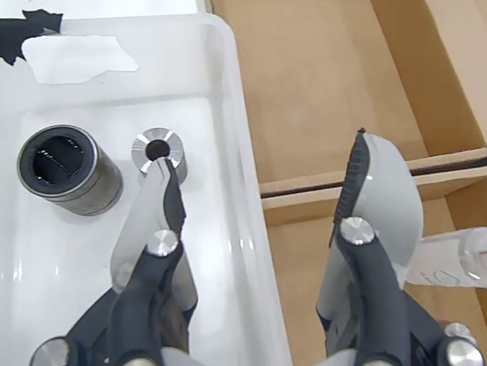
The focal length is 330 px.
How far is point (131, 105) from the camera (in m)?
0.31
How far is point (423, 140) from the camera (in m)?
0.34
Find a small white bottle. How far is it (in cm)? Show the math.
Pixel: (476, 256)
Edge pixels: (484, 227), (484, 287)
Span in the image = 287 - 227 = 60 px
Physical span ~ 3.9 cm
Depth = focal length * physical span / span in the image = 330 * 3.9 / 60 = 21.4 cm
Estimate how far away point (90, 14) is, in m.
0.34
